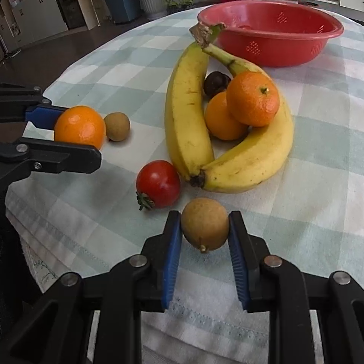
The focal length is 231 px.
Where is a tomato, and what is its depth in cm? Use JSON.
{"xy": [159, 184], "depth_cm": 14.4}
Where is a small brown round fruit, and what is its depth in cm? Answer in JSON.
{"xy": [205, 224], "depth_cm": 10.5}
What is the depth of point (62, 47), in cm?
225.4
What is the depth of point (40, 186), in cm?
18.5
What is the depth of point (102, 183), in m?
0.181
